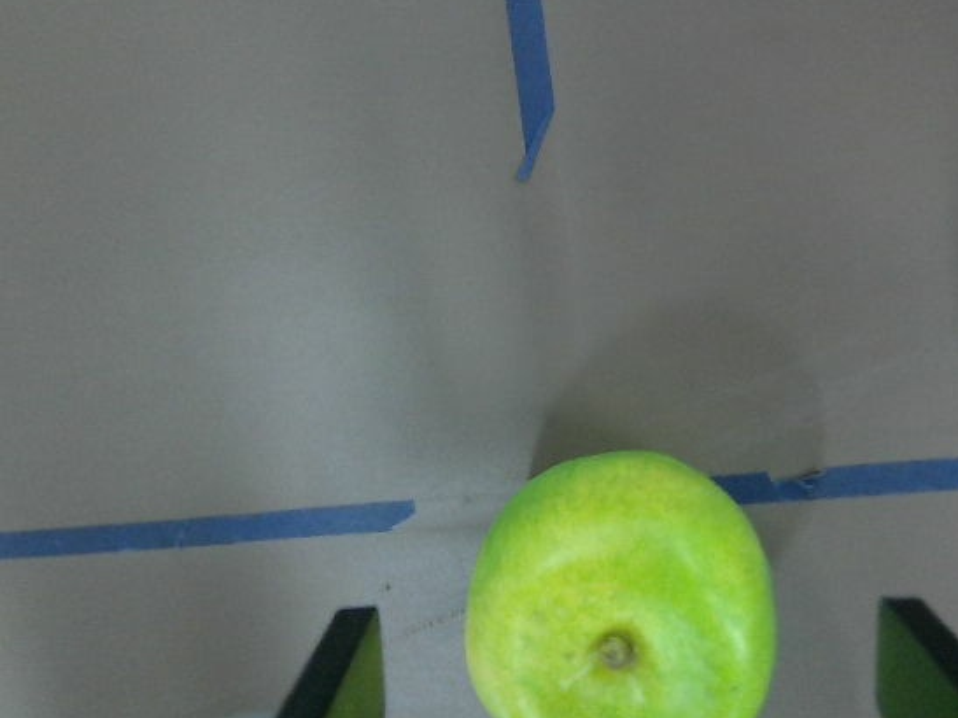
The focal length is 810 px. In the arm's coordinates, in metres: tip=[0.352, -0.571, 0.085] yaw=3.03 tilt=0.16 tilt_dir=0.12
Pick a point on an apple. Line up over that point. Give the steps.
Apple: pixel (620, 610)
Spot straight below the gripper: (636, 560)
Gap right in the picture ~ -0.004 m
Gap up in the picture ~ -0.011 m
Picture right, in the arm's axes = (cos(yaw), sin(yaw)) = (cos(3.03), sin(3.03)) = (-0.994, 0.111)
Picture up, in the arm's axes = (-sin(yaw), cos(yaw)) = (-0.111, -0.994)
Move = gap right * picture right + gap up * picture up = -0.004 * (-0.994, 0.111) + (-0.011) * (-0.111, -0.994) = (0.005, 0.010) m
New position = tip + move = (0.352, -0.571) + (0.005, 0.010) = (0.357, -0.561) m
Distance to move = sqrt(0.005**2 + 0.010**2) = 0.011 m
Lined up before moving (within 0.02 m)? 0.011 < 0.02, so yes
